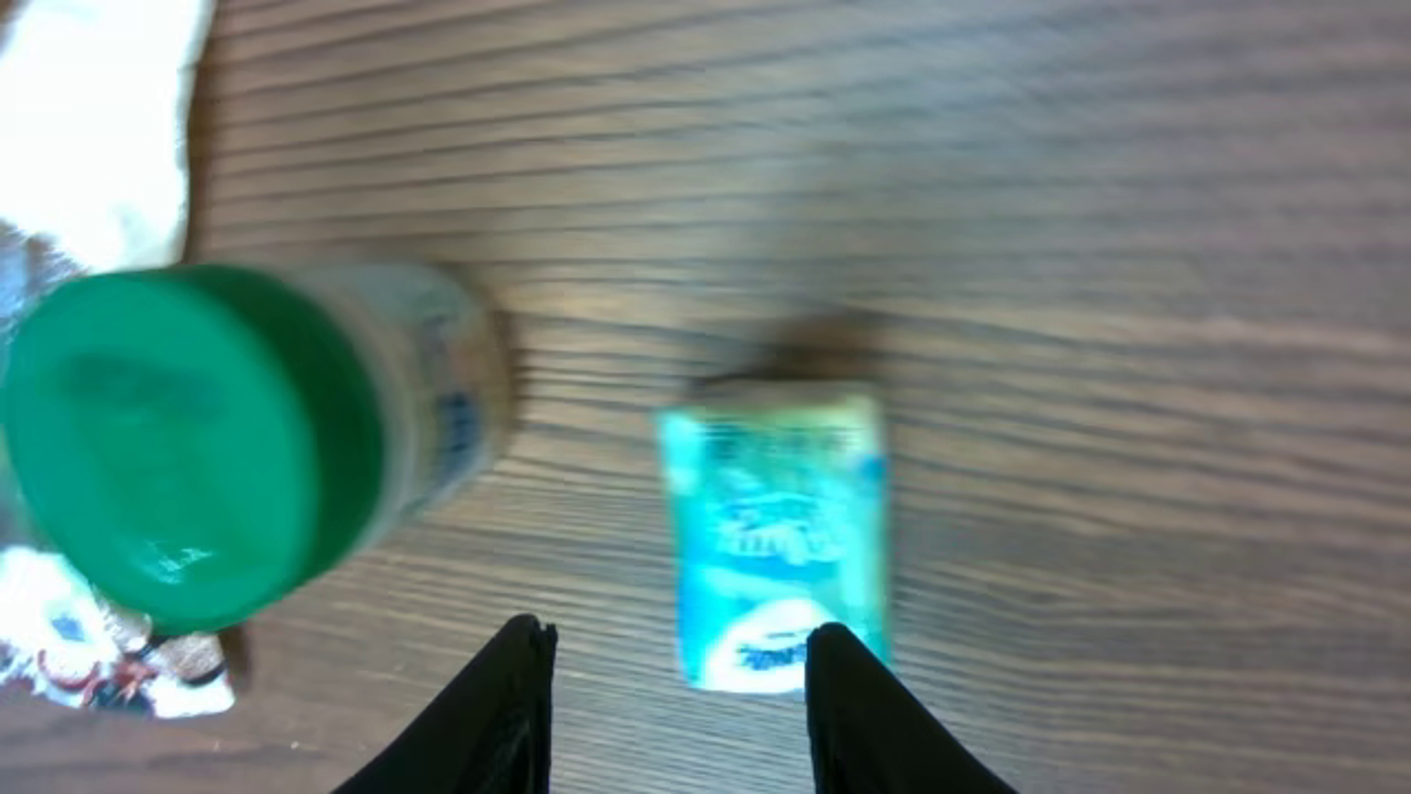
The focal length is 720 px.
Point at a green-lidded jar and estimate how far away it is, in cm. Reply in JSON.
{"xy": [252, 409], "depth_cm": 11.7}
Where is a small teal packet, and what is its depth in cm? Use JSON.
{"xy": [772, 444], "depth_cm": 15.6}
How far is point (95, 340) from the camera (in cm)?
11.9
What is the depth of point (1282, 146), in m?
0.152
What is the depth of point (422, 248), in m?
0.195
